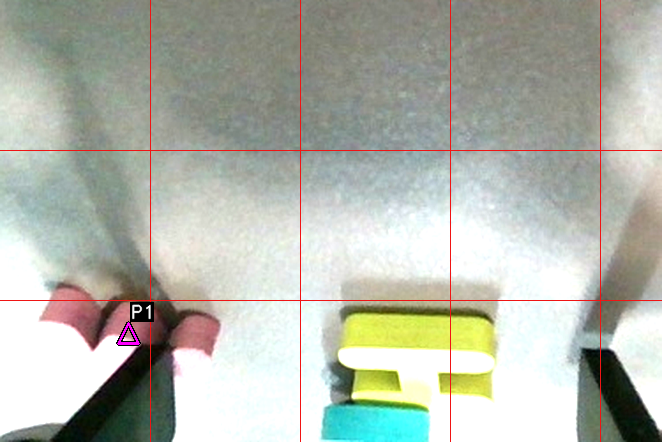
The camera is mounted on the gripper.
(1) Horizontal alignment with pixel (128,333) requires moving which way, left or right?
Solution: left
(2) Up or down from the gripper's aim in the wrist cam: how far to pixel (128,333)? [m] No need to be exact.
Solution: up 0.02 meters
